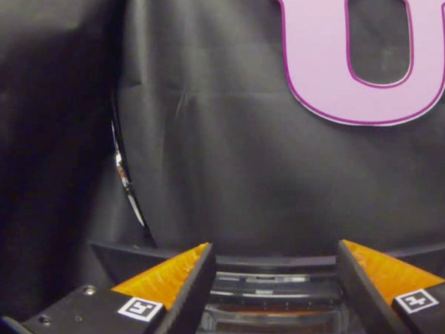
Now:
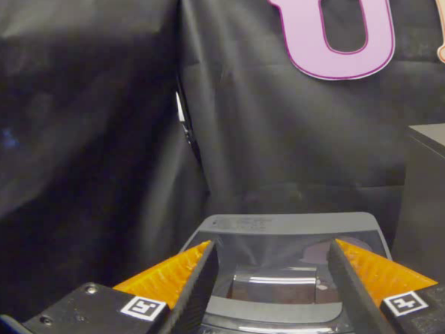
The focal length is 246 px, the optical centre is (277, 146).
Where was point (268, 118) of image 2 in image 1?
[267, 125]
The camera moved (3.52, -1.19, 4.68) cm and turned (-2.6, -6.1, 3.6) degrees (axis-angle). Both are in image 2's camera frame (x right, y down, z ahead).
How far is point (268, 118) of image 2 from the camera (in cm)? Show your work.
Match in image 1: (267, 125)
Lens distortion: small
Corrected for the turn = (267, 125) rotated by (2.6, 6.1, -3.6) degrees = (292, 114)
Disparity in x = 292 - 268 = 24 px
Pixels from centre = 292 - 277 = 15 px
Depth = (focal length · move right - pixels from centre · move ahead) / disparity = (246 · 3.52 - 15 · 4.68) / 24 = (865.92 - 70.2) / 24 = 795.72 / 24 = 33.2 cm
